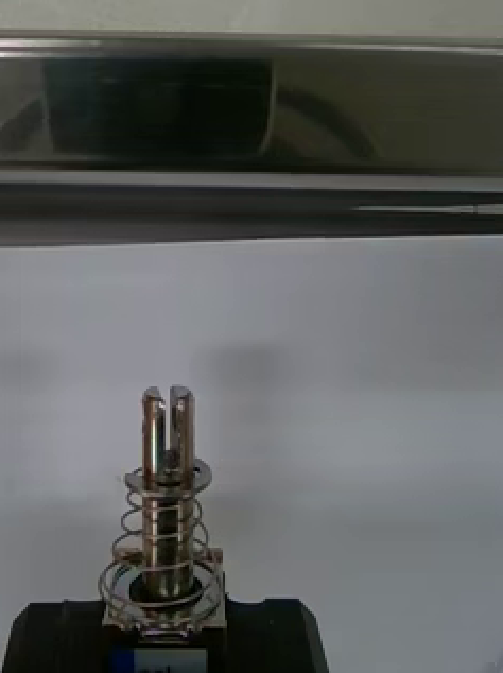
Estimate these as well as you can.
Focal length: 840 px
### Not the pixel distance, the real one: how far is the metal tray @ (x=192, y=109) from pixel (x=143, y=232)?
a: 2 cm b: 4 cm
b

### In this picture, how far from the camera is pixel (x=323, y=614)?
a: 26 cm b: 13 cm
b

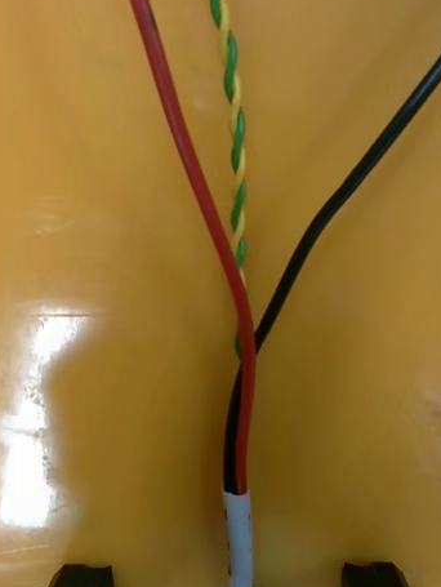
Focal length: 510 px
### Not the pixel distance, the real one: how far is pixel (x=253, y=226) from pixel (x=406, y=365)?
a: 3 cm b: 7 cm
a

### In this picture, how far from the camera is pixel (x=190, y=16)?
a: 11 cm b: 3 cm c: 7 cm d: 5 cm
c

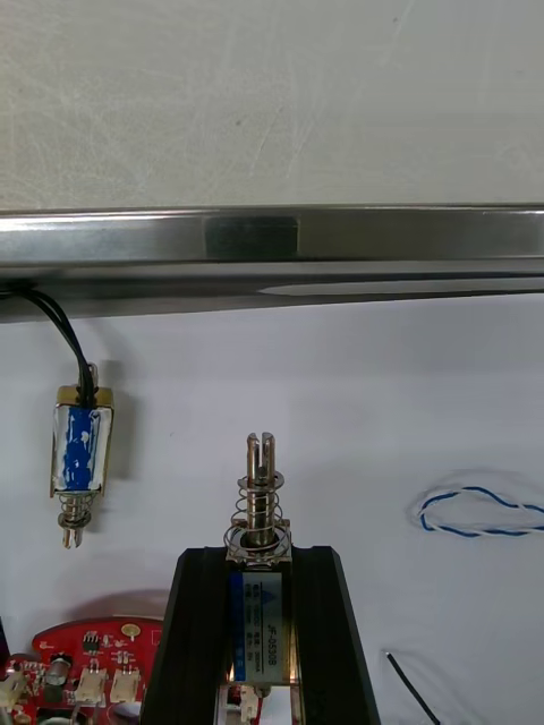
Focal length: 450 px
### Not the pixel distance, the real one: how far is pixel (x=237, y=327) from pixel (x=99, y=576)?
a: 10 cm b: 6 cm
a

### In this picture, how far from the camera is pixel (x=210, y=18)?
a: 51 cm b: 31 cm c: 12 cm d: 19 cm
c

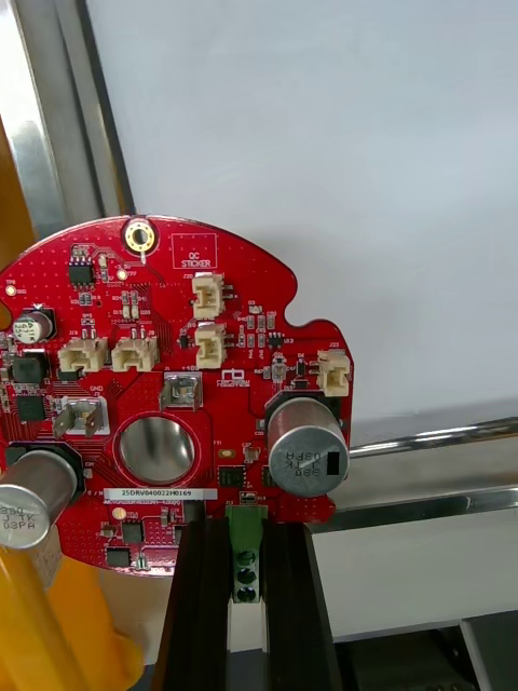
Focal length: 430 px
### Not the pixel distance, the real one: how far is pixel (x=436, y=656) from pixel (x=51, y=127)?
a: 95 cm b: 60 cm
b

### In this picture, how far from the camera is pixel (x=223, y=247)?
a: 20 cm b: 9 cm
b

